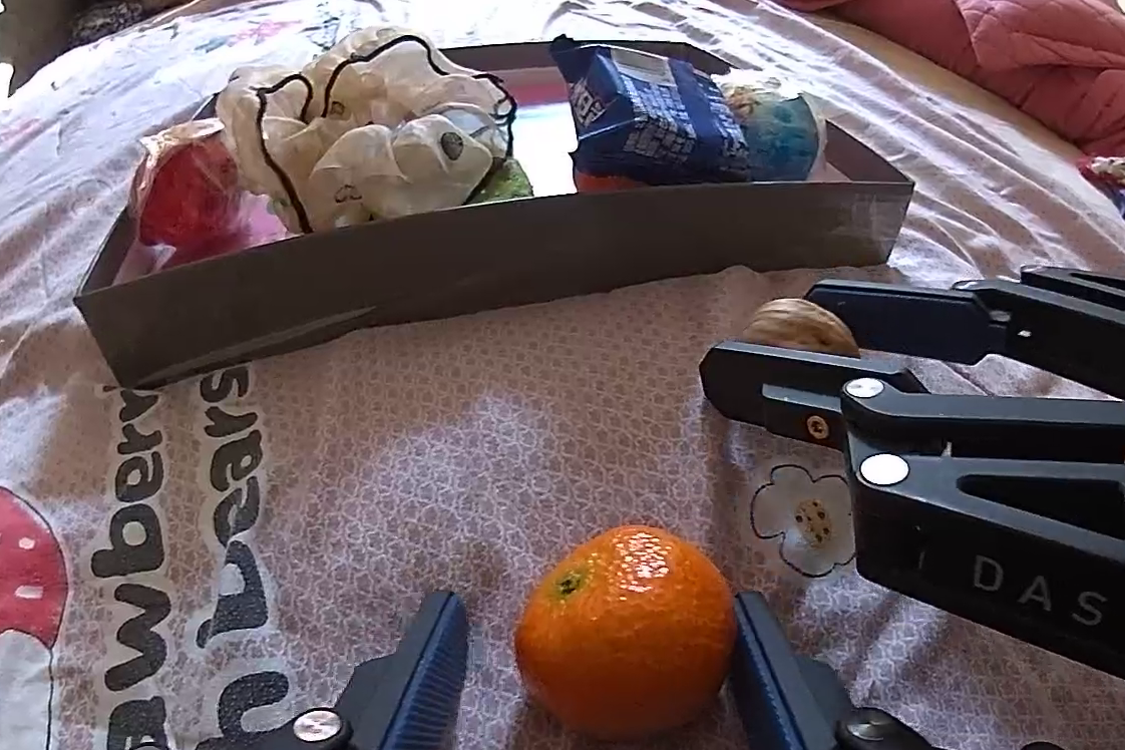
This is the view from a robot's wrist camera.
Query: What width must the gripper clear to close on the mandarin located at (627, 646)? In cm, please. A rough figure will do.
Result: I'd say 4 cm.
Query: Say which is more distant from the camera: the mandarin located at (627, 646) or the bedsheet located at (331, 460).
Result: The bedsheet is the farther one.
